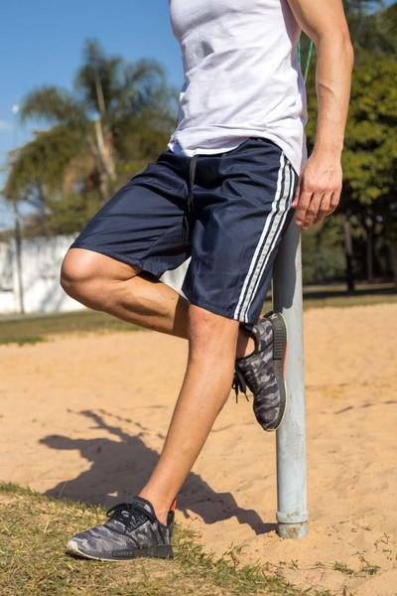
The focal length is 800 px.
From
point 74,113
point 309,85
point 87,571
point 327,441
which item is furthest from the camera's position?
point 74,113

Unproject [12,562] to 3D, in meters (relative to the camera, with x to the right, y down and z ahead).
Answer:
(-0.53, 0.75, 2.29)

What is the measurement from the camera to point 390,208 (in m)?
24.5

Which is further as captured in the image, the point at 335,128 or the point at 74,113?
the point at 74,113

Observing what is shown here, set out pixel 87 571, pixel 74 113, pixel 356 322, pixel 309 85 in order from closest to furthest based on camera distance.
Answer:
pixel 87 571 → pixel 356 322 → pixel 309 85 → pixel 74 113

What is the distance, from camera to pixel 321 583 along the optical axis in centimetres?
238

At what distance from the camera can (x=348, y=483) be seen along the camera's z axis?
3361 millimetres

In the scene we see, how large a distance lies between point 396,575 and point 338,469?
1174 millimetres

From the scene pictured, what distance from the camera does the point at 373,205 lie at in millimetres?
24141

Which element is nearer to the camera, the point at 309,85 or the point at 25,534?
the point at 25,534

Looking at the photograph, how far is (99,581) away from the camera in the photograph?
2152mm

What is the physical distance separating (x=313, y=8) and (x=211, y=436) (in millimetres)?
2826

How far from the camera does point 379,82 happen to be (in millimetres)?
23812

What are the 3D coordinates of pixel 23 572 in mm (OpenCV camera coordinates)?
(-485, 759, 2227)

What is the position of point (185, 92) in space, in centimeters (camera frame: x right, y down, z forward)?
(-4, -65, 254)

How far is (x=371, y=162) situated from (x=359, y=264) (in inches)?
779

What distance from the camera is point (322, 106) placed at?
241 centimetres

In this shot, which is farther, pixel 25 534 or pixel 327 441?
pixel 327 441

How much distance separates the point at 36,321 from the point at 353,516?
58.3ft

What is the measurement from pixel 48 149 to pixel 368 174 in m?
12.5

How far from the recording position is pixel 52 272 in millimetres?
32562

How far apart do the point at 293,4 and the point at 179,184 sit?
2.07ft

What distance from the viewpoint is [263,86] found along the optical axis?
240cm
